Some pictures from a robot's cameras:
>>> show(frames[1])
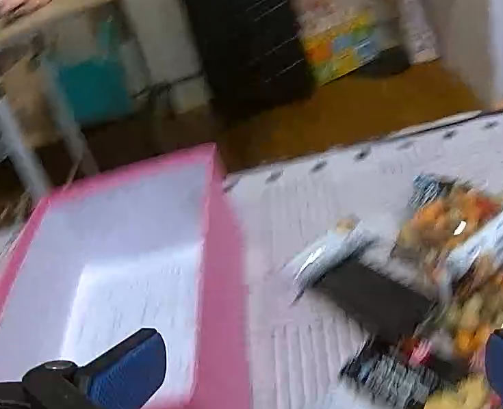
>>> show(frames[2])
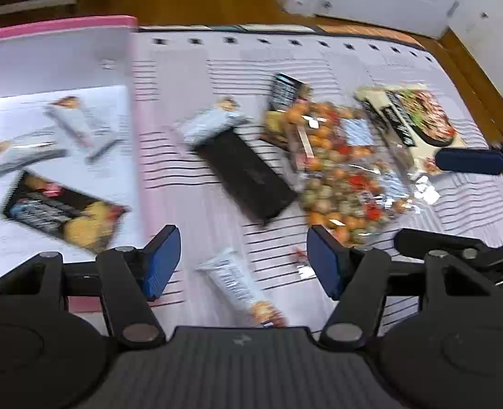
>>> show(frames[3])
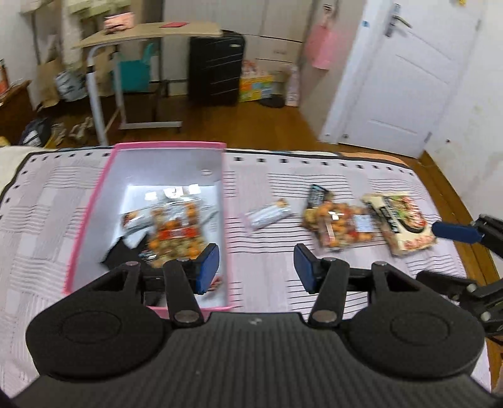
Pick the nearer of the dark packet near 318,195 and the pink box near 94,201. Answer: the pink box
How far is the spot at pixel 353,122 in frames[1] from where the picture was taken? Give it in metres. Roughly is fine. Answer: about 1.6 metres
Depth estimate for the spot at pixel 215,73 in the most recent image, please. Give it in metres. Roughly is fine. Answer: about 1.4 metres
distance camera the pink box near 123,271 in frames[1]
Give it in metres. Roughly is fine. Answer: about 0.6 metres
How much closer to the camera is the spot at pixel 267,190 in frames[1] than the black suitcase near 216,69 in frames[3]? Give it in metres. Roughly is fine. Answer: 0.7 metres
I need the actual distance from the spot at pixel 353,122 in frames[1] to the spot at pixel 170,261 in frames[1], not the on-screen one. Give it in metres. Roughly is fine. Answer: about 1.1 metres
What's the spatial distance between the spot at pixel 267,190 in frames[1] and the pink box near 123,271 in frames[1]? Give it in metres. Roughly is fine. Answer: about 0.2 metres
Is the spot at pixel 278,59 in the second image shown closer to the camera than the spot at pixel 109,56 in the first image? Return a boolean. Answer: true
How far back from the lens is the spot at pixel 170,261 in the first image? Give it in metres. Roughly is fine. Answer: about 0.6 metres
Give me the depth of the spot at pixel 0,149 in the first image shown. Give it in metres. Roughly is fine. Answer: about 1.7 metres
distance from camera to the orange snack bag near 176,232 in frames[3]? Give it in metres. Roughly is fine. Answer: about 0.4 metres
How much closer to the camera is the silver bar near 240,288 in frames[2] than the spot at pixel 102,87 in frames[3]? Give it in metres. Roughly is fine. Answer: 0.8 metres
